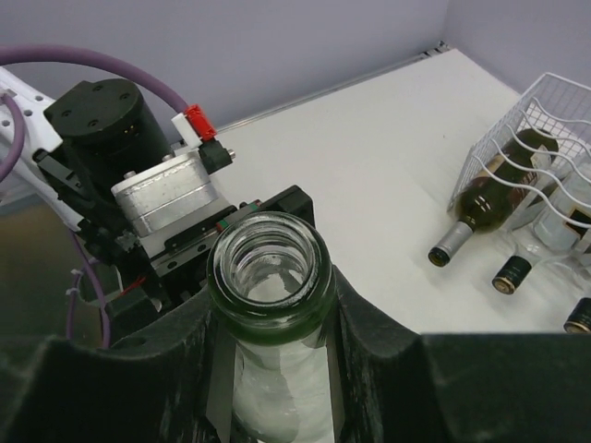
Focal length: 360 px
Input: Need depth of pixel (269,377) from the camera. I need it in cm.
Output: 13.5 cm
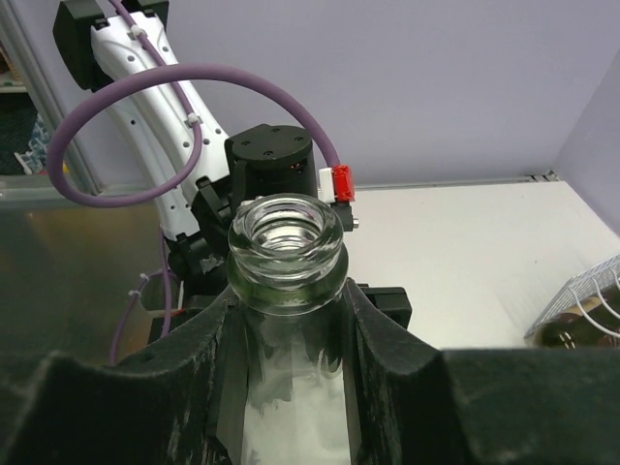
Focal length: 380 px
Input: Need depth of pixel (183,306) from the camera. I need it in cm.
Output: 59.3 cm
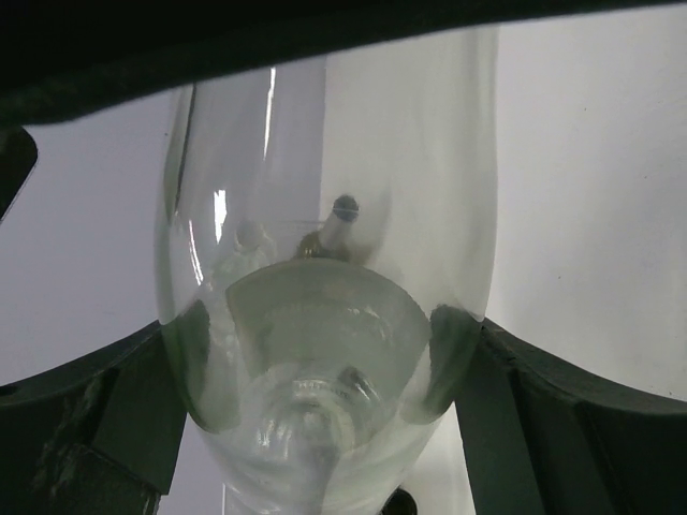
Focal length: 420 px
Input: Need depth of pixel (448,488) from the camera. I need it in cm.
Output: 31.3 cm
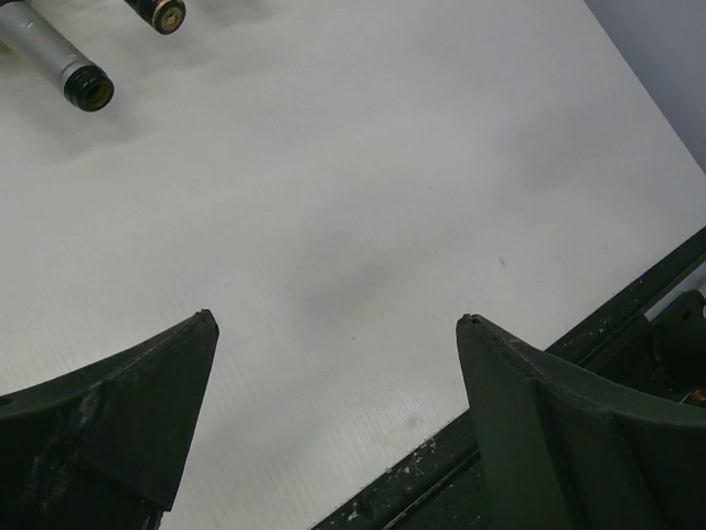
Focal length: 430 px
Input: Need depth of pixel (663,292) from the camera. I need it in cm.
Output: 47.3 cm
